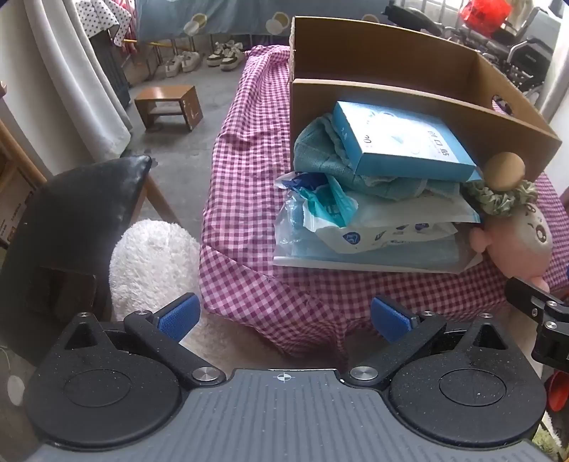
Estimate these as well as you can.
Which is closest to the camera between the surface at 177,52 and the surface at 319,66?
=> the surface at 319,66
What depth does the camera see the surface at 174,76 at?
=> 55.8 inches
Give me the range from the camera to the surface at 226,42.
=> 56.7 inches
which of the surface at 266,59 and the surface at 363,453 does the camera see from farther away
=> the surface at 266,59
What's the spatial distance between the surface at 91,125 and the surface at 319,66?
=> 34.1 inches
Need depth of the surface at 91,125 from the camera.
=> 29.4 inches
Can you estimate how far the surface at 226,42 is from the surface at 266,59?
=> 59.0 inches
